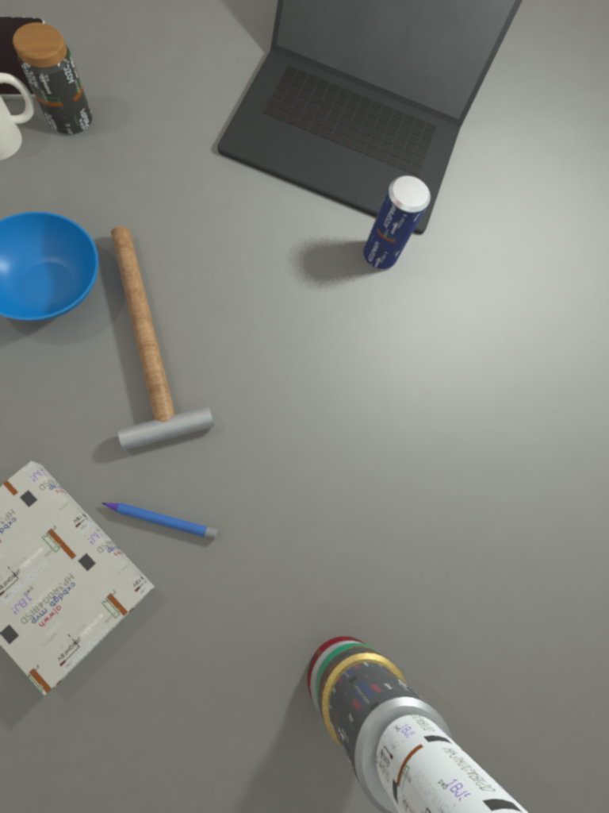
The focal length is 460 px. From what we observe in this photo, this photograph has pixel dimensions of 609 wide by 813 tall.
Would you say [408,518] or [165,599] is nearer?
[165,599]

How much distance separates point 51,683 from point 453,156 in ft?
2.976

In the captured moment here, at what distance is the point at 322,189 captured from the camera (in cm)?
69.8

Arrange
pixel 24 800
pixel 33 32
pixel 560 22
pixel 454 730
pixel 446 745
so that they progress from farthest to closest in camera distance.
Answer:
pixel 560 22 → pixel 33 32 → pixel 454 730 → pixel 24 800 → pixel 446 745

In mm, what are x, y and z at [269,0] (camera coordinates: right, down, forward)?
(-62, -712, 809)

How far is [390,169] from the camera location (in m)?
0.725

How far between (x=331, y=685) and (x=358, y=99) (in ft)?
2.726

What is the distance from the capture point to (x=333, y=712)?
1.317ft

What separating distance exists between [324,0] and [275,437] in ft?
2.178

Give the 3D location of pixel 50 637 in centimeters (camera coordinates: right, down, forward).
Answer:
(-26.4, 24.0, 47.8)

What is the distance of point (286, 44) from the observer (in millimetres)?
750

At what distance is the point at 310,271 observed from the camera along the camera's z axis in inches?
26.37

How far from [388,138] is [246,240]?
0.299m

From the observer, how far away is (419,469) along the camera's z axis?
1.996 ft

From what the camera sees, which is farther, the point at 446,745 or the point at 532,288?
the point at 532,288

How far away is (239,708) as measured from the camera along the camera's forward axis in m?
0.507

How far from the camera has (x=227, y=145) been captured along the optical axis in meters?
0.697
